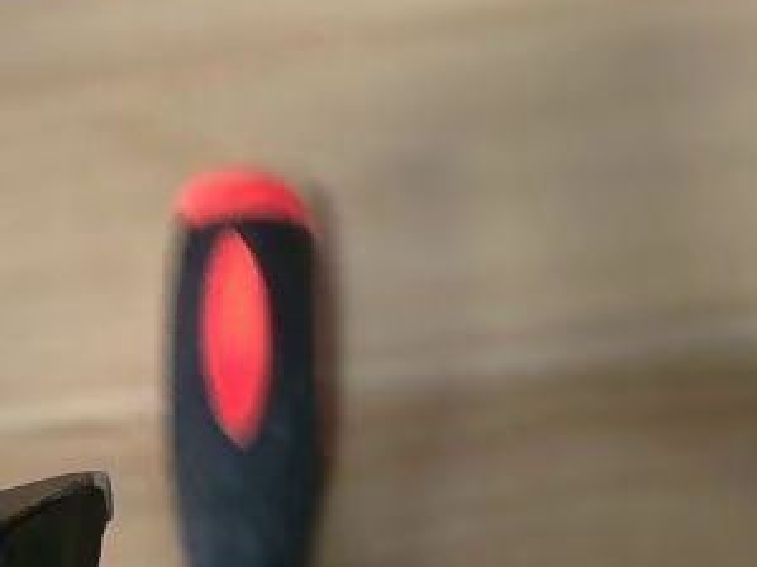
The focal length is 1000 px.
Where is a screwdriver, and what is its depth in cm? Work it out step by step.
Position in the image: (244, 353)
Edges: (183, 539), (312, 539)
Span in the image = 312 - 183 = 129 px
True span ≈ 2.0 cm
Distance = focal length * true span / span in the image = 1000 * 2.0 / 129 = 15.5 cm
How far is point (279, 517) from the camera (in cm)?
15.2
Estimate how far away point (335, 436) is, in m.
0.166
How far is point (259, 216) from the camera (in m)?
0.163
